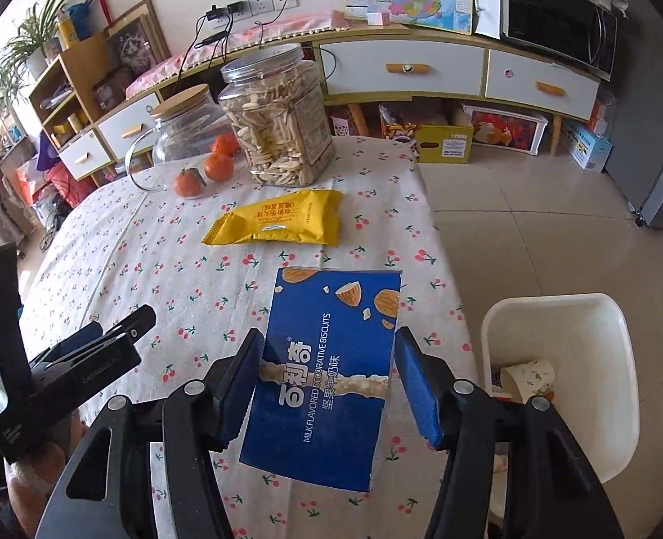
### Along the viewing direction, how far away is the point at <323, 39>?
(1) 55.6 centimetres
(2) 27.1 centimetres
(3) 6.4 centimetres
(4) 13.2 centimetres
(1)

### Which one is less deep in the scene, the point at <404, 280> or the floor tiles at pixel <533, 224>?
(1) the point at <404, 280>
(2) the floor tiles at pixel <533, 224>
(1)

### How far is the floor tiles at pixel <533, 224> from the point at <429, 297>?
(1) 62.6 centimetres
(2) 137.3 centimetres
(1)

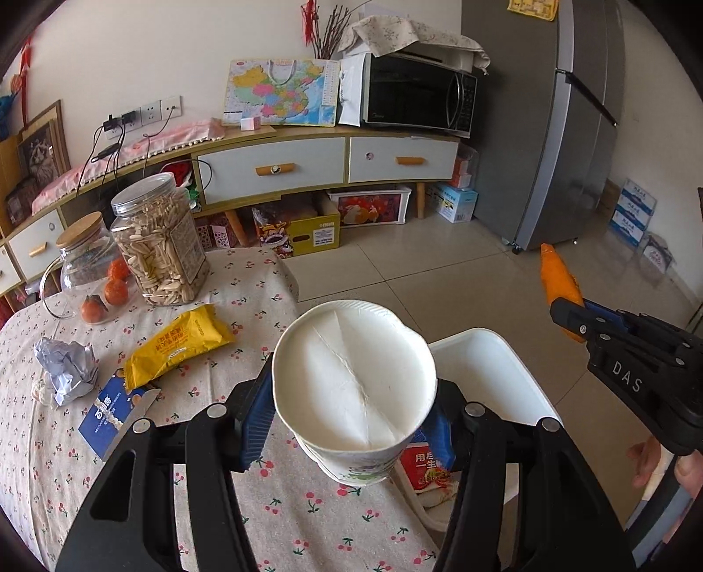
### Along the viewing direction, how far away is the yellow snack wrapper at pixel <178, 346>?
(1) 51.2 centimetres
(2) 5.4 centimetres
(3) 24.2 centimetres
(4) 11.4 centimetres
(3)

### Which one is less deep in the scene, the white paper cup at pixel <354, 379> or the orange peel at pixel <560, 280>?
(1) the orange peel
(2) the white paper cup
(2)

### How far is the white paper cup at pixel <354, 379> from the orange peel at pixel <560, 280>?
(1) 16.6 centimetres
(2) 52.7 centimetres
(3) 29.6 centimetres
(1)

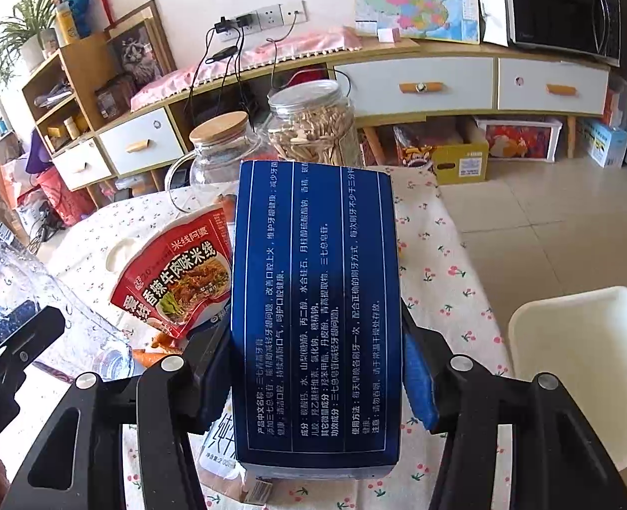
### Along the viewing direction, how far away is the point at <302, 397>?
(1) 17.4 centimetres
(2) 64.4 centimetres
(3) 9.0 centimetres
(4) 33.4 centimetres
(3)

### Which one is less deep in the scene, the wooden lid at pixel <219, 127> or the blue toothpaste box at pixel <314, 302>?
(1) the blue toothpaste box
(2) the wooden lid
(1)

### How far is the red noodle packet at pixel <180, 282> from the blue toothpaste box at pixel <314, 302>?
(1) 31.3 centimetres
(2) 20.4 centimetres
(2)

